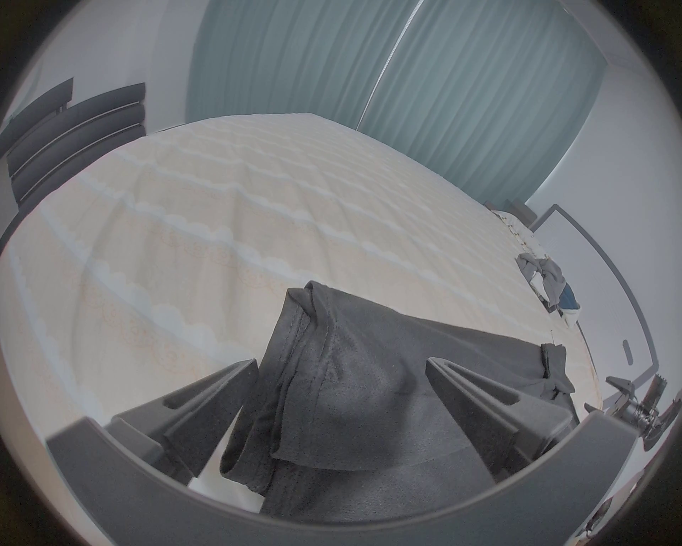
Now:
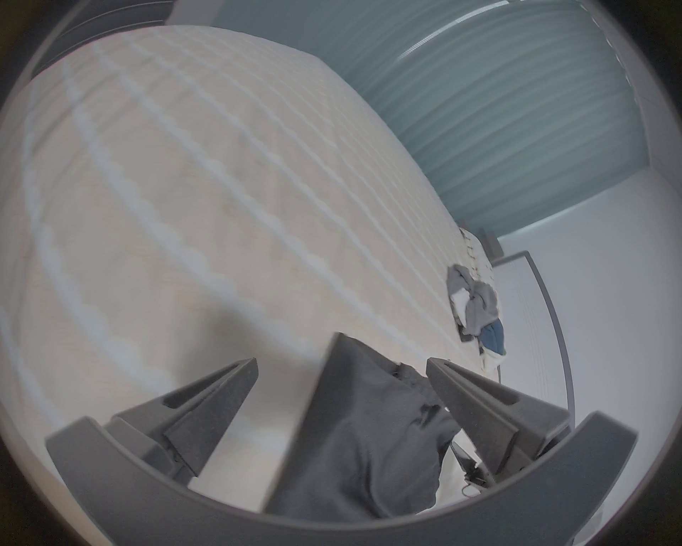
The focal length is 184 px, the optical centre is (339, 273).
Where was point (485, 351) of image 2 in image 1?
[564, 312]
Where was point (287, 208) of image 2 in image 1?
[466, 281]
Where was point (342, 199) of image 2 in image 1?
[467, 254]
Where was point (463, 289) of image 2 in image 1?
[534, 272]
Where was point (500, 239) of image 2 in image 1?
[527, 203]
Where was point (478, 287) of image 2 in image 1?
[543, 264]
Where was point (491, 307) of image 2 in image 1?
[559, 276]
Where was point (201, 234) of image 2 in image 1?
[465, 324]
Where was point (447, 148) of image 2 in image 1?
[451, 146]
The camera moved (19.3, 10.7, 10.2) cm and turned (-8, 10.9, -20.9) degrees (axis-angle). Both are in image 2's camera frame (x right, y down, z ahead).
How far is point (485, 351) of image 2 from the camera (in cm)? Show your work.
Same point in image 1: (564, 312)
Lens distortion: too large to triangulate
Depth by eye ≈ 57.1 cm
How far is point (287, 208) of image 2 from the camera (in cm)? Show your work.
Same point in image 1: (466, 281)
Lens distortion: too large to triangulate
Depth by eye ≈ 18.9 cm
